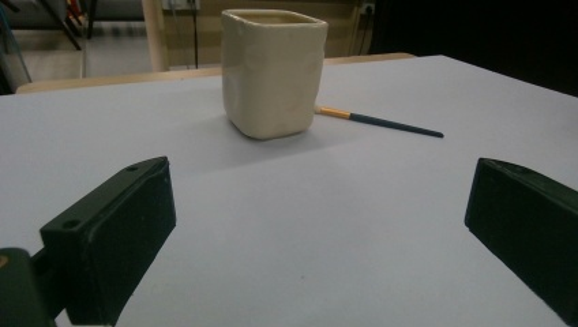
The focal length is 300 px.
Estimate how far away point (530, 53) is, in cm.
98.4
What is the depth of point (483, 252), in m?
0.205
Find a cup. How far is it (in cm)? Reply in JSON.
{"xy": [273, 38], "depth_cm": 23.7}
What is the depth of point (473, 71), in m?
0.586
